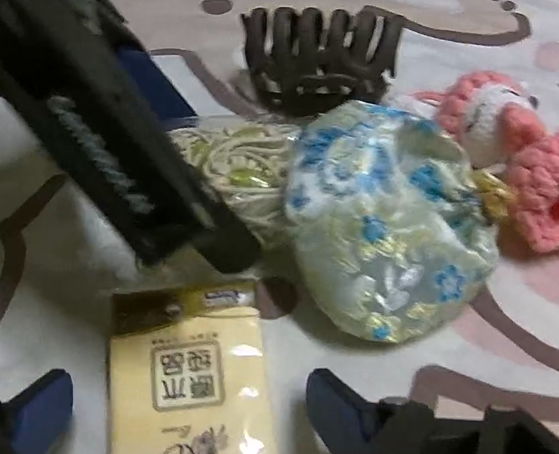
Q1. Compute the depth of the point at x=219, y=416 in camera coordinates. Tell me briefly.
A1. Depth: 13 cm.

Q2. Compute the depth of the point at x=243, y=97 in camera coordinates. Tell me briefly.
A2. Depth: 28 cm.

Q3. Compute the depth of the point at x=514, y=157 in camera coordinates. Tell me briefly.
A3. Depth: 20 cm.

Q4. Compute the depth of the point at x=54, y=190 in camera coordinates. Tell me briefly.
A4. Depth: 23 cm.

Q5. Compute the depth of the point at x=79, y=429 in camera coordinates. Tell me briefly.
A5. Depth: 16 cm.

